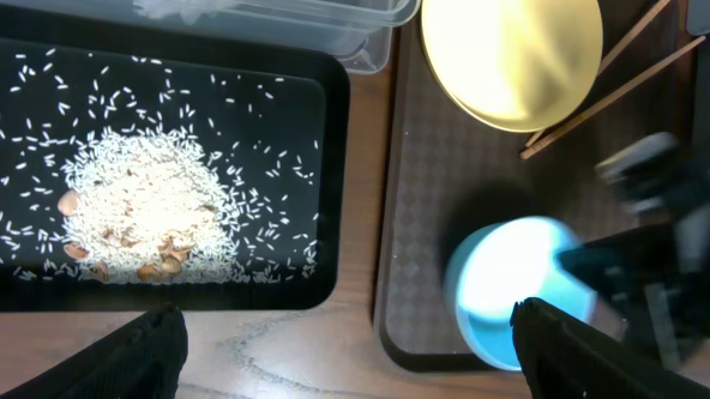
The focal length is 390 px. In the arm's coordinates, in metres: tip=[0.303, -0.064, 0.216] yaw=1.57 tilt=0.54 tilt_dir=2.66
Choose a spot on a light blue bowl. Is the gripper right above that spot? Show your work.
Light blue bowl: at (504, 271)
Where the gripper would land: (269, 230)
Error right in the picture ≈ 0.196 m
Error up in the picture ≈ -0.037 m
Picture right, in the arm's axes = (cos(yaw), sin(yaw)) = (cos(1.57), sin(1.57)) = (0.001, 1.000)
Picture up, in the arm's axes = (-sin(yaw), cos(yaw)) = (-1.000, 0.001)
Move = error right × picture right + error up × picture up = 0.196 × (0.001, 1.000) + (-0.037) × (-1.000, 0.001) = (0.037, 0.196) m
Target = tip + move = (0.303, -0.064) + (0.037, 0.196) = (0.340, 0.132) m
Length of the move = √(0.037² + 0.196²) = 0.199 m
Lined up (within 0.02 m)? 0.199 ≥ 0.02, so no
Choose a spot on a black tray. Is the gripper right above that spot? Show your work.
Black tray: at (5, 31)
Where the gripper would land: (269, 230)
Error right in the picture ≈ -0.178 m
Error up in the picture ≈ 0.138 m
Picture right, in the arm's axes = (cos(yaw), sin(yaw)) = (cos(1.57), sin(1.57)) = (0.001, 1.000)
Picture up, in the arm's axes = (-sin(yaw), cos(yaw)) = (-1.000, 0.001)
Move = error right × picture right + error up × picture up = -0.178 × (0.001, 1.000) + 0.138 × (-1.000, 0.001) = (-0.138, -0.178) m
Target = tip + move = (0.303, -0.064) + (-0.138, -0.178) = (0.165, -0.242) m
Length of the move = √((-0.138)² + (-0.178)²) = 0.225 m
Lined up (within 0.02 m)? 0.225 ≥ 0.02, so no
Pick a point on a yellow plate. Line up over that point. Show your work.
Yellow plate: at (512, 17)
Where the gripper would land: (269, 230)
Error right in the picture ≈ 0.220 m
Error up in the picture ≈ 0.195 m
Picture right, in the arm's axes = (cos(yaw), sin(yaw)) = (cos(1.57), sin(1.57)) = (0.001, 1.000)
Picture up, in the arm's axes = (-sin(yaw), cos(yaw)) = (-1.000, 0.001)
Move = error right × picture right + error up × picture up = 0.220 × (0.001, 1.000) + 0.195 × (-1.000, 0.001) = (-0.195, 0.220) m
Target = tip + move = (0.303, -0.064) + (-0.195, 0.220) = (0.108, 0.156) m
Length of the move = √((-0.195)² + 0.220²) = 0.294 m
Lined up before moving (within 0.02 m)? 0.294 ≥ 0.02, so no
